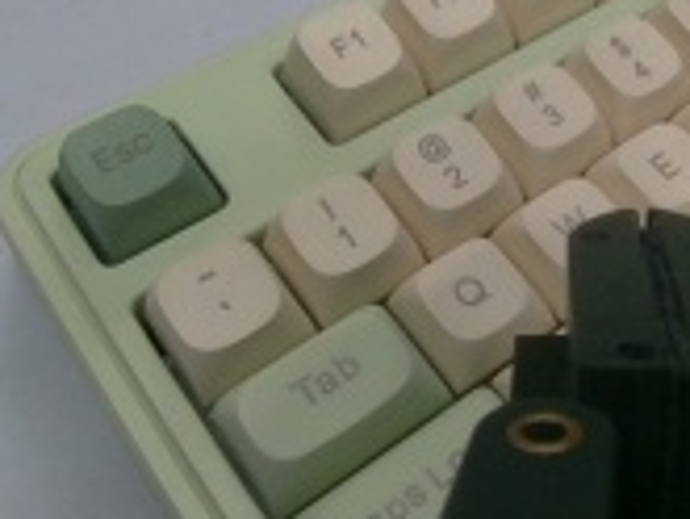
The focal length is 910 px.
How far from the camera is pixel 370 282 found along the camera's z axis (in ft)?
0.430

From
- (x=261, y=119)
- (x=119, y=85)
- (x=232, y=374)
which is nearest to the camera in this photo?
(x=232, y=374)

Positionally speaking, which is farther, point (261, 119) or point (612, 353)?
point (261, 119)

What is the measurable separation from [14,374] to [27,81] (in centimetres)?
6.9

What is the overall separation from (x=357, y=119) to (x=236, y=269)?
34mm

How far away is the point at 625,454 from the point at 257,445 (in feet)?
0.190

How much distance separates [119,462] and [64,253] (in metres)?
0.036

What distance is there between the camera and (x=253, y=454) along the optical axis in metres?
0.120

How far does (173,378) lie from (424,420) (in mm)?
34

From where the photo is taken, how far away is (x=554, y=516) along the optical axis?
6.0cm

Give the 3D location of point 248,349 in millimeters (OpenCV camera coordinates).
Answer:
(-12, 12, 127)

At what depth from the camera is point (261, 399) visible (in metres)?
0.122

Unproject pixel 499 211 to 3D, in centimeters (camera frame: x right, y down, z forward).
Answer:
(2.4, -0.7, 13.7)

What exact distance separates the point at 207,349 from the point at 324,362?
0.049 feet

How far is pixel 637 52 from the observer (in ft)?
0.474

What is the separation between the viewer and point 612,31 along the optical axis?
14.7 cm

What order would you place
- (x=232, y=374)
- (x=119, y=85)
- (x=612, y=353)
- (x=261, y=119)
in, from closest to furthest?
(x=612, y=353) → (x=232, y=374) → (x=261, y=119) → (x=119, y=85)

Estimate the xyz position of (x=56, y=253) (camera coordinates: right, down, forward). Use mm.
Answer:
(-40, -1, 144)

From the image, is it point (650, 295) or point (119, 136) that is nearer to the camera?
point (650, 295)

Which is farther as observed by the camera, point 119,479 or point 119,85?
point 119,85

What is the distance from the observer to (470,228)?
0.444 ft

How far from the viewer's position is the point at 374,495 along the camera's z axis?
115mm

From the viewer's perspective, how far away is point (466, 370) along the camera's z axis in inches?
4.91
